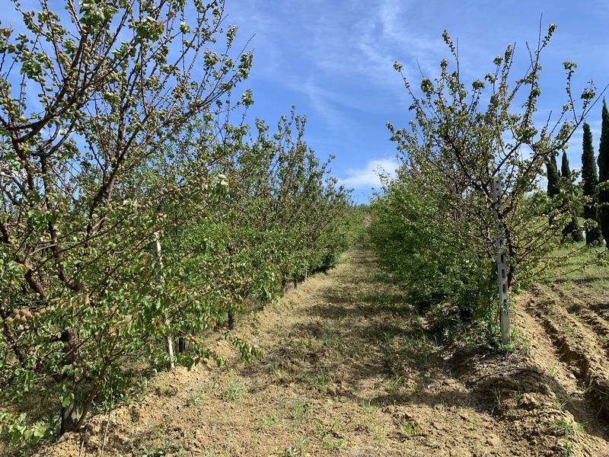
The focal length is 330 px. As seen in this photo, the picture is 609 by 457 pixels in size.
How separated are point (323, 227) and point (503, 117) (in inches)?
404

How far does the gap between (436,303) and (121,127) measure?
25.2 feet

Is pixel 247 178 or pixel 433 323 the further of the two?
pixel 433 323

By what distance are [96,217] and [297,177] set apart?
8266mm

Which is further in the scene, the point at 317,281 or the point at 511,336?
the point at 317,281

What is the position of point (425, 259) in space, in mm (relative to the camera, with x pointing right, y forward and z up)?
(2406, 6480, -611)

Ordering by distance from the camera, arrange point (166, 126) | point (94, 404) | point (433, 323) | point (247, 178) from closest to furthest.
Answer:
point (166, 126) → point (94, 404) → point (247, 178) → point (433, 323)

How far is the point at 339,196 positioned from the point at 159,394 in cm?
1394

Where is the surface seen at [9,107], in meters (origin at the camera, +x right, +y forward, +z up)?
(-2.28, 2.53, 0.94)

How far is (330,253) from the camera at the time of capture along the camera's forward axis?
1783 cm

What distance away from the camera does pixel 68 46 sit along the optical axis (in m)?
2.88

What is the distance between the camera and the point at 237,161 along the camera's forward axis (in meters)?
6.70

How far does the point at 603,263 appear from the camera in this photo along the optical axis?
437 cm

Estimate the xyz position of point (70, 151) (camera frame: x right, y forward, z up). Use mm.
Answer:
(-2195, 3066, 724)

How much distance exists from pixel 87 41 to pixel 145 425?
15.2 feet

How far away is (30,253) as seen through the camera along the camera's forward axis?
2.48 m

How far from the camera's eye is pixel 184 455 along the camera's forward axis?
373 cm

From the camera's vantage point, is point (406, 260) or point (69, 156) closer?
point (69, 156)

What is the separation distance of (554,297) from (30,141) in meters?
11.5

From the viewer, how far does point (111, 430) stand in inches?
169

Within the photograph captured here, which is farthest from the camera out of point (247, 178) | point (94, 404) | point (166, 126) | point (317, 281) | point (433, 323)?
point (317, 281)

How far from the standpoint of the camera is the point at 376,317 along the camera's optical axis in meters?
8.83

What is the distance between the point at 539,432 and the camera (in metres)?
3.62
